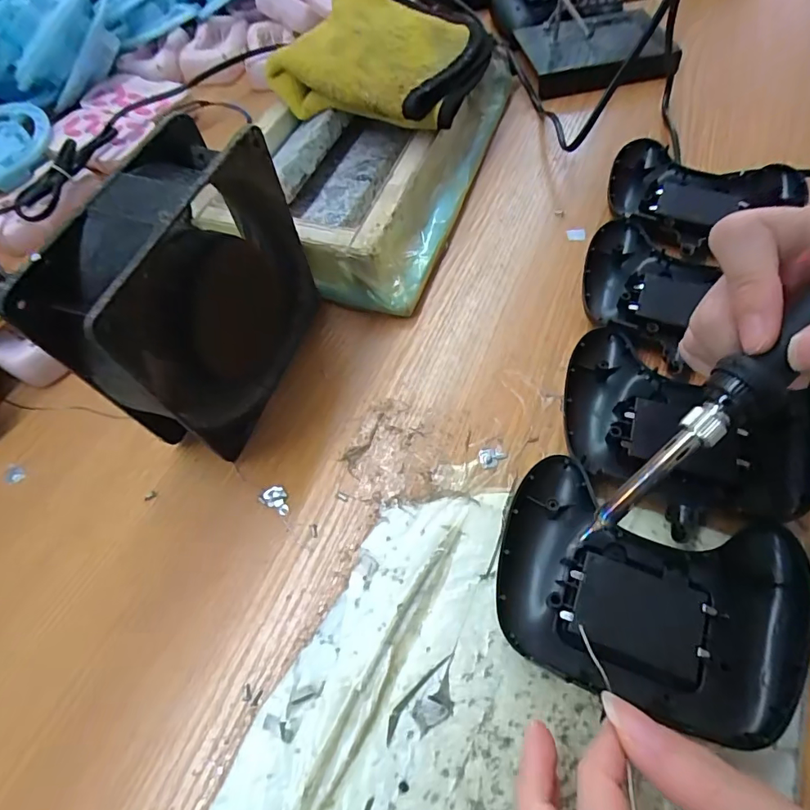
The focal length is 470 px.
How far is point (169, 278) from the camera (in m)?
0.21
